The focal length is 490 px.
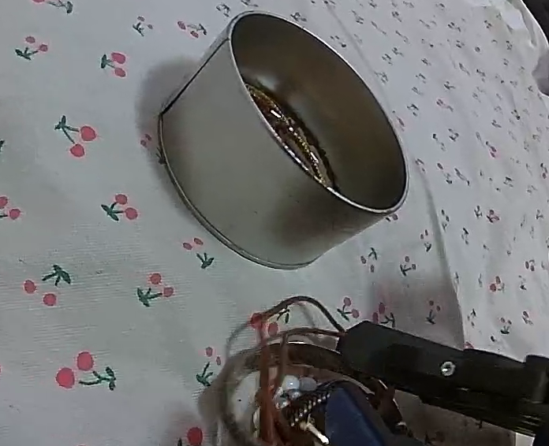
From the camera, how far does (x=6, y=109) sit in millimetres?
146

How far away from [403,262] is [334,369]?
0.301 feet

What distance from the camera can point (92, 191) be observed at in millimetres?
155

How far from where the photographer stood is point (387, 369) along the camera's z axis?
0.169m

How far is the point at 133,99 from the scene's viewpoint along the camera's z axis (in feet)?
0.603

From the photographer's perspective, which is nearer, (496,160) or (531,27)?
(496,160)

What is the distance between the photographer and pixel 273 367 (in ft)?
0.571

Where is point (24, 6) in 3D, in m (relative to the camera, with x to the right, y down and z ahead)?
(-0.097, -0.093, 0.168)

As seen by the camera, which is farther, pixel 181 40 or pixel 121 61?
pixel 181 40

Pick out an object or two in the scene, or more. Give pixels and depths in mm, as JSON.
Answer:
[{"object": "round metal tin", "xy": [285, 165], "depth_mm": 157}]

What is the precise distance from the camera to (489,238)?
34.5cm

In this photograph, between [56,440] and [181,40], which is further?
[181,40]

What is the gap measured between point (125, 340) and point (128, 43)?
5.07 inches

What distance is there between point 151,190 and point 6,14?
0.095 meters

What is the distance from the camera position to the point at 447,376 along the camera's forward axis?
158mm

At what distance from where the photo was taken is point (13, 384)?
0.116 meters

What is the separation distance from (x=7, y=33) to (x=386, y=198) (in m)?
0.168

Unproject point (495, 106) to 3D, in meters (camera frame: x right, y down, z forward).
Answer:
(0.250, -0.127, 0.488)
